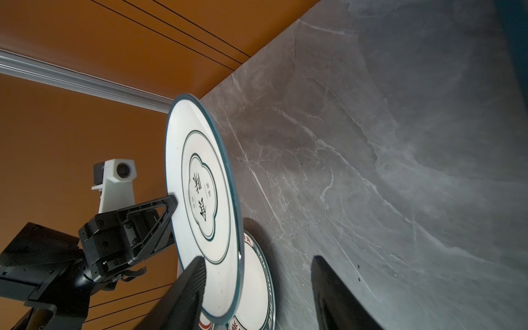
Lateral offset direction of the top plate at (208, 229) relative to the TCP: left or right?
The answer is left.

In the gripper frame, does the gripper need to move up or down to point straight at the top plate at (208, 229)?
Go down.

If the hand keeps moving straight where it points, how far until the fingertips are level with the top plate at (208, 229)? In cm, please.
6.3 cm ahead.

